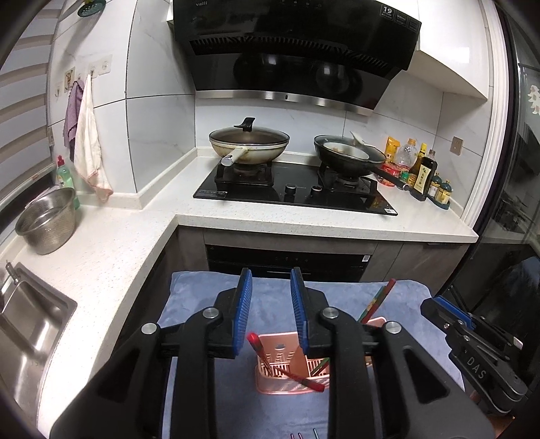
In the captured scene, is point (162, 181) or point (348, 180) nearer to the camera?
point (162, 181)

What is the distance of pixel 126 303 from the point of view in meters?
0.325

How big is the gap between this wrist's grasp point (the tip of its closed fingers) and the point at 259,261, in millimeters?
583

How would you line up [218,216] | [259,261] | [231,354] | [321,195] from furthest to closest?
1. [321,195]
2. [259,261]
3. [218,216]
4. [231,354]

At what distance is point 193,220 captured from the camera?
0.597 m

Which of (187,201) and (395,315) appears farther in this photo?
(187,201)

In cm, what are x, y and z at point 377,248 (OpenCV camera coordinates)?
(38.1, 10.4, 67.0)

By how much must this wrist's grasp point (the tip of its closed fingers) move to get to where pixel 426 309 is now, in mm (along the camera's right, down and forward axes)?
(143, 48, 6)

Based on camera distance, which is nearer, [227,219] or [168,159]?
[227,219]

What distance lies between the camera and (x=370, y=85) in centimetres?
71.9

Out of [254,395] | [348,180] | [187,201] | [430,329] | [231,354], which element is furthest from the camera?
[348,180]

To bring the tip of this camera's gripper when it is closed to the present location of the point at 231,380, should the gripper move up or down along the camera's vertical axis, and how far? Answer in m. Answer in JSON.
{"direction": "down", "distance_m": 0.246}

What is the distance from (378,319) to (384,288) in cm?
7.0

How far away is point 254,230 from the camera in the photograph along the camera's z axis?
61.3 centimetres

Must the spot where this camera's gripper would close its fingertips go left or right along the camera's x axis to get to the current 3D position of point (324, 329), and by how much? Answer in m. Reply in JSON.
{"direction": "right", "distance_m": 0.022}

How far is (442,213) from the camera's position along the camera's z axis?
781 millimetres

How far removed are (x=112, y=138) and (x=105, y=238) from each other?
29.7 cm

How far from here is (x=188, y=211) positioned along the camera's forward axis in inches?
23.76

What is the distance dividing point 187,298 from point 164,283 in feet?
0.631

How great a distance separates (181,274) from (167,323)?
0.487 feet

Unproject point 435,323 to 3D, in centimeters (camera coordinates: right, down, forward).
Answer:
(14.3, 9.0, 12.0)

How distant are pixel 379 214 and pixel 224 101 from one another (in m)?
0.894

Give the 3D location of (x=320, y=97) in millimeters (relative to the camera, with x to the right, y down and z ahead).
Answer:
(235, -572, 840)

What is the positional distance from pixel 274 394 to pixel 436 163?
110.4 cm

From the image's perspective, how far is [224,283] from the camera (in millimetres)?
465

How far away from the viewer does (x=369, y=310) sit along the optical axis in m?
0.227

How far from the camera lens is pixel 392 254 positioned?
0.687 m
